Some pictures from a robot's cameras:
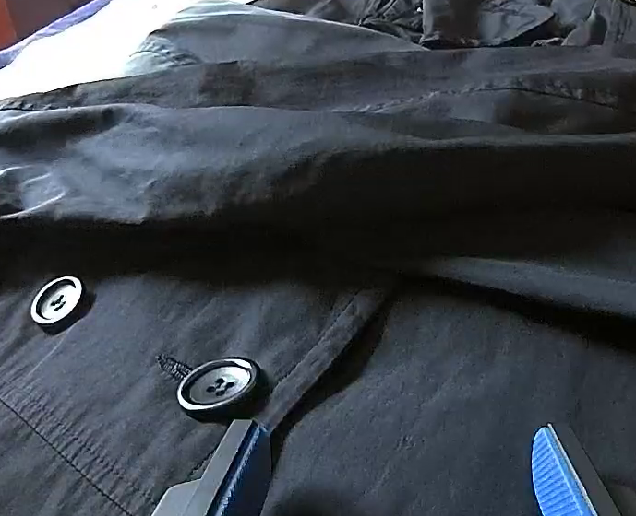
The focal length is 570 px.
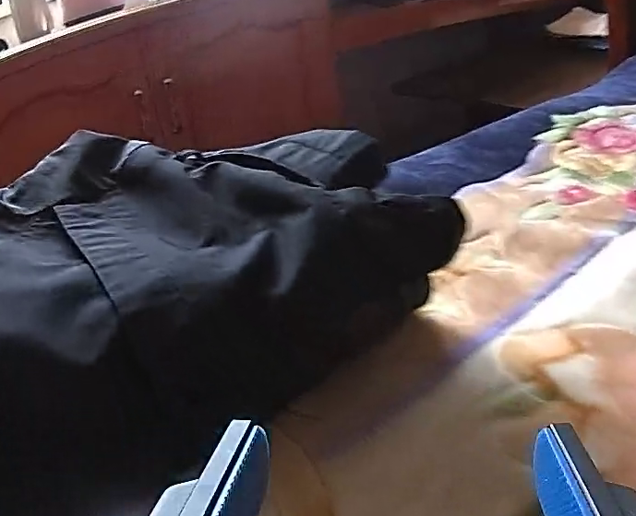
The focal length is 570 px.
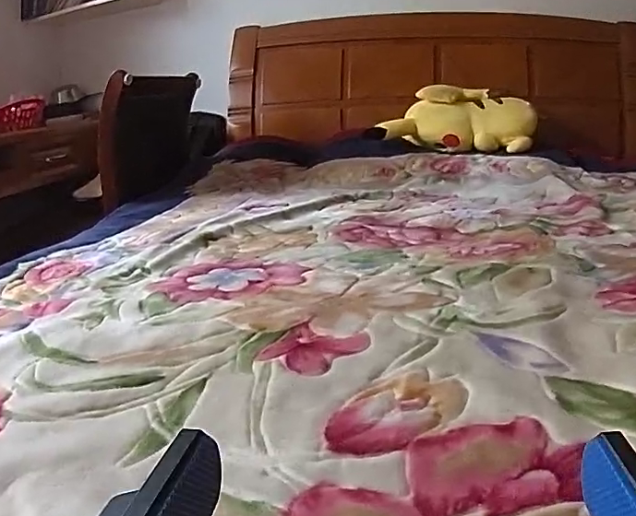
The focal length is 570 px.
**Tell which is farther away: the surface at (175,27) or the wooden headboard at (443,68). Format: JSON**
{"value": "surface at (175,27)"}

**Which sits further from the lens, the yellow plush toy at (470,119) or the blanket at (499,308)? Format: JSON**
{"value": "yellow plush toy"}

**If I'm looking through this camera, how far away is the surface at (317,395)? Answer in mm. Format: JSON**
{"value_mm": 437}

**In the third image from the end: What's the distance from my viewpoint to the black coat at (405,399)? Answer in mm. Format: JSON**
{"value_mm": 145}

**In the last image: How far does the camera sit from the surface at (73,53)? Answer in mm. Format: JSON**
{"value_mm": 2178}

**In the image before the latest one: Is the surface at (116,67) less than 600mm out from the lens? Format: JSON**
{"value": false}

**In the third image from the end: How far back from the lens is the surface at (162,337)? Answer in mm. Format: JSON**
{"value_mm": 180}

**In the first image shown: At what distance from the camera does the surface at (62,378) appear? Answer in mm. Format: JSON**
{"value_mm": 173}

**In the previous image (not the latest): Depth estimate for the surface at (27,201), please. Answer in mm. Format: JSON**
{"value_mm": 302}

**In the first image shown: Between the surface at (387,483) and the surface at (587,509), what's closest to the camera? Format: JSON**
{"value": "surface at (587,509)"}

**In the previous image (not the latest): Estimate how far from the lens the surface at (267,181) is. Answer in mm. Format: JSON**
{"value_mm": 292}

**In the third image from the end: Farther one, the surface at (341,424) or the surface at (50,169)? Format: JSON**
{"value": "surface at (50,169)"}

